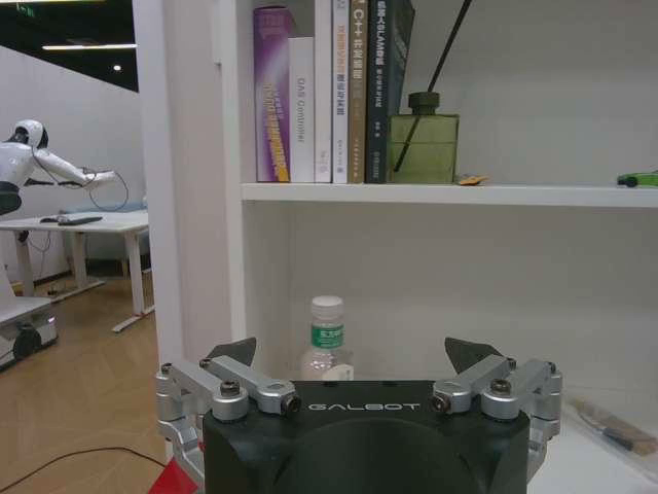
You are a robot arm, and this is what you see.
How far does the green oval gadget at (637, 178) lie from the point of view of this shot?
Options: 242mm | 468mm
468mm
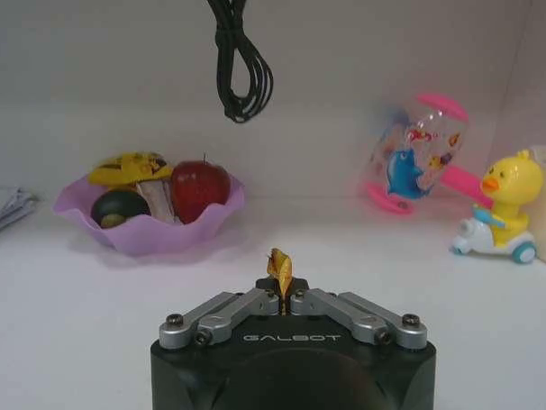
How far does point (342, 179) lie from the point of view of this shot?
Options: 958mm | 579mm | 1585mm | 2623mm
579mm
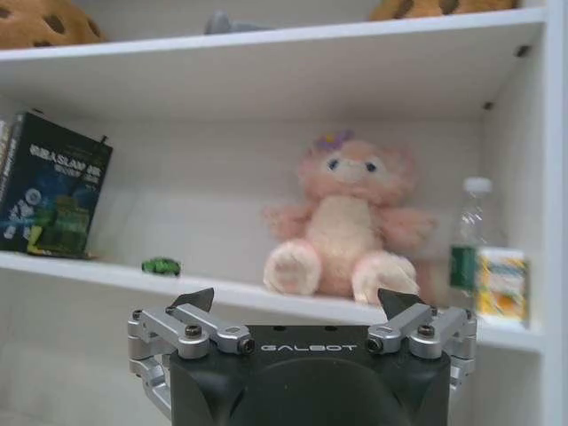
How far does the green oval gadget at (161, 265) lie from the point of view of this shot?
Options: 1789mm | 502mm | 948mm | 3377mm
502mm
